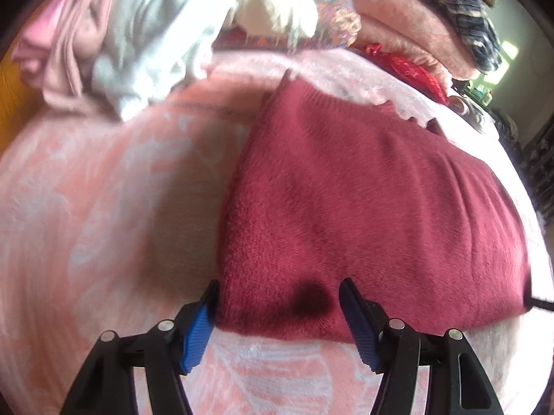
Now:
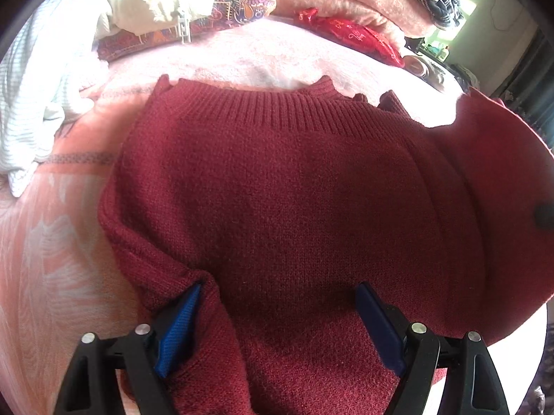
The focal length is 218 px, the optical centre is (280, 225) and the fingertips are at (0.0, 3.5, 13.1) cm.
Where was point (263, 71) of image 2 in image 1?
[344, 88]
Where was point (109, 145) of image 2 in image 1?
[230, 104]
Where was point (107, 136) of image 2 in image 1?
[227, 99]
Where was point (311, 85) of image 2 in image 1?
[379, 105]
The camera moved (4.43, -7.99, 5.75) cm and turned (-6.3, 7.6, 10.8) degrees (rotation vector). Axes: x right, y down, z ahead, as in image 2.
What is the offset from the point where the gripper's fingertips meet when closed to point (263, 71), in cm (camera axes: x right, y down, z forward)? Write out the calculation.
In image 1: (344, 88)
Lens distortion: too large to triangulate
Estimated depth ≈ 22.7 cm
Right of the camera ≈ -2.3 cm
Down from the camera ≈ -19.8 cm
From the fingertips = (right, down, depth) - fingertips = (-2.3, -19.8, 22.7) - (0.0, 3.5, 13.1) = (-2.3, -23.3, 9.6) cm
Between the fingers? no
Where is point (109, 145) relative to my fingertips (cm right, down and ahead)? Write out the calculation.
In image 1: (230, 104)
Lens distortion: large, but it has little effect on this depth
Corrected for the turn = (230, 104) rotated by (6.3, -7.6, -10.8) degrees = (166, 80)
Disparity in y = 80 - 145 = -65 px
Pixels from centre = 80 - 225 = -145 px
Depth = (focal length × move down - pixels from centre × move ahead) / disparity = (218 × (-7.99) - (-145) × 5.75) / (-65) = (-1741.82 - (-833.75)) / (-65) = -908.07 / (-65) = 14.0 cm
Right of the camera ≈ -15.3 cm
Down from the camera ≈ -7.2 cm
From the fingertips = (right, down, depth) - fingertips = (-15.3, -7.2, 14.0) - (0.0, 3.5, 13.1) = (-15.3, -10.7, 0.9) cm
Between the fingers? no
